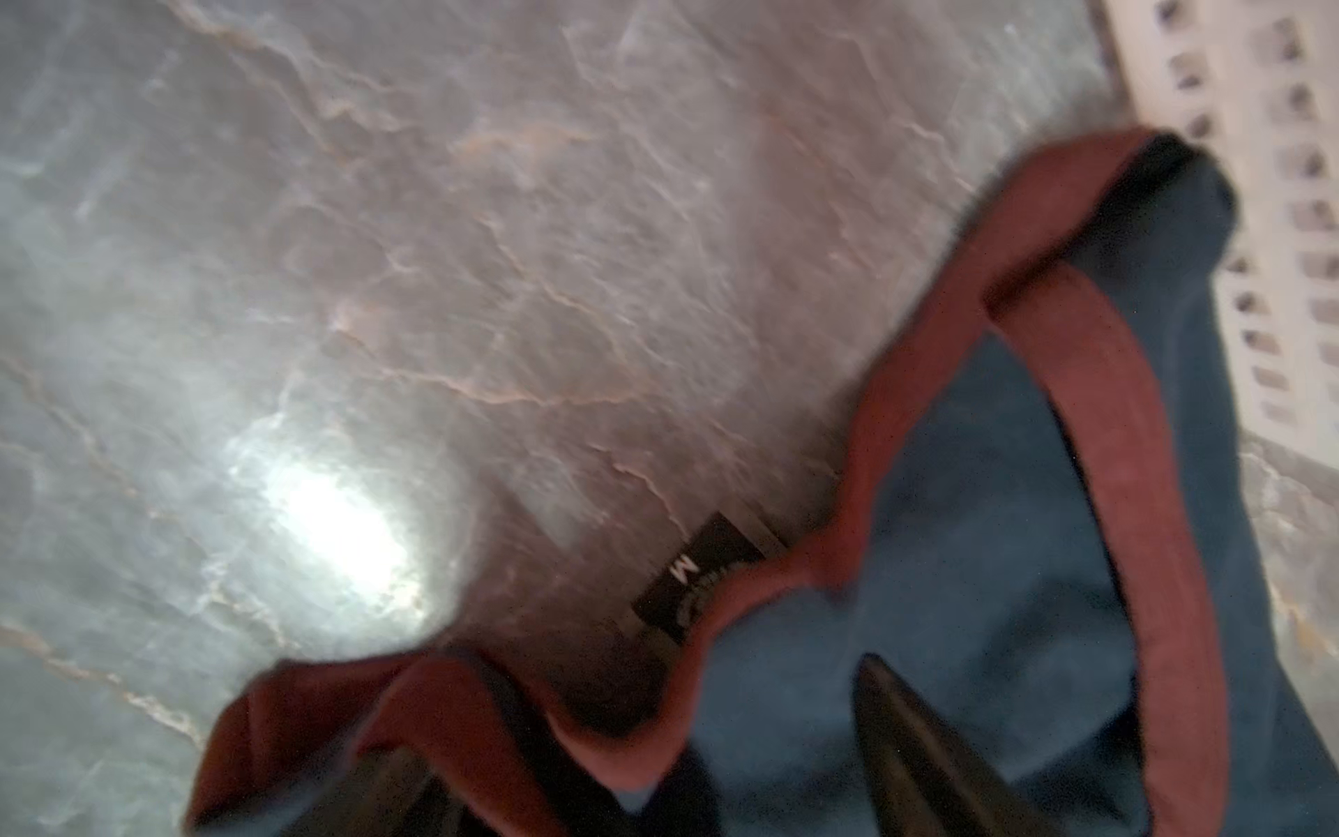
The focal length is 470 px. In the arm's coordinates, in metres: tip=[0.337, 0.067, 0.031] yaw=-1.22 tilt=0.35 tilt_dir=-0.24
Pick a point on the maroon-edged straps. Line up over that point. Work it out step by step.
Maroon-edged straps: at (1128, 407)
Where the gripper would land: (643, 619)
Offset right in the picture ≈ 0.107 m
Offset up in the picture ≈ 0.050 m
Picture right, in the arm's axes = (cos(yaw), sin(yaw)) = (cos(-1.22), sin(-1.22)) = (0.344, -0.939)
Picture up, in the arm's axes = (-sin(yaw), cos(yaw)) = (0.939, 0.344)
Move = offset right * picture right + offset up * picture up = 0.107 * (0.344, -0.939) + 0.050 * (0.939, 0.344) = (0.084, -0.083) m
Target = tip + move = (0.337, 0.067) + (0.084, -0.083) = (0.421, -0.016) m
Distance to move = sqrt(0.084^2 + (-0.083)^2) = 0.118 m
Lined up already (within 0.02 m)? 0.118 >= 0.02, so no
